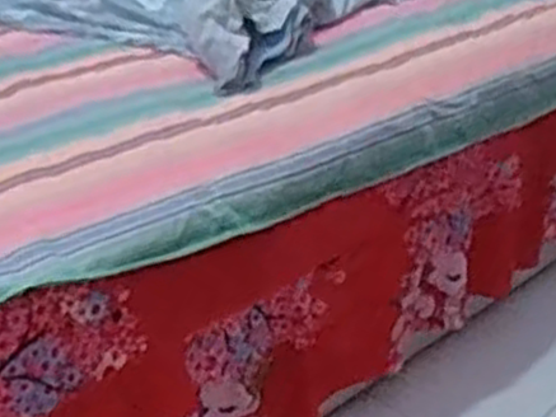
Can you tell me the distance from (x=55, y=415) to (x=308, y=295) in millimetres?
395

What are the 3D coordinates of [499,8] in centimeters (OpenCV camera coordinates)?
(40.2, -35.9, 173.3)

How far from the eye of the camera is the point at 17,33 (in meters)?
1.567

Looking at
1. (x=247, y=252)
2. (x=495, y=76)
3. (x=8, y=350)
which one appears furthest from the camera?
(x=495, y=76)

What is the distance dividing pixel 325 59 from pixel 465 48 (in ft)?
0.775

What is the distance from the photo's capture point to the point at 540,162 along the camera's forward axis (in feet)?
5.302

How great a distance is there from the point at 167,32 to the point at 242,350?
59.5 centimetres

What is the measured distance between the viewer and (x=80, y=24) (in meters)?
1.577

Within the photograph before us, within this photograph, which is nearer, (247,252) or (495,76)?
(247,252)

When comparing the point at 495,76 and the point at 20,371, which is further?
the point at 495,76

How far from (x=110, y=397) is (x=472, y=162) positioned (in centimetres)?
69.9

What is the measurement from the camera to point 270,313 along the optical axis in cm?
123.7

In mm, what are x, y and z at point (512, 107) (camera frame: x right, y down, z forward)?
(366, -156, 1474)

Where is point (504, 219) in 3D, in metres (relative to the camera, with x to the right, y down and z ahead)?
(0.384, 0.019, 1.575)

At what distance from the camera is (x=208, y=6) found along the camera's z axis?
1.399 meters

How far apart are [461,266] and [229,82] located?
48.5 centimetres

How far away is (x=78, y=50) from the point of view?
1.498 m

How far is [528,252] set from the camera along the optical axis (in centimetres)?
167.2

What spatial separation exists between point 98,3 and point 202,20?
0.280 meters

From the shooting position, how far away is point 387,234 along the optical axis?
138.2cm

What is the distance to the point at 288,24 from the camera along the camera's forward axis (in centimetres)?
147.7

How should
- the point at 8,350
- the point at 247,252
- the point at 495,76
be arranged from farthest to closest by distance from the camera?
the point at 495,76 → the point at 247,252 → the point at 8,350
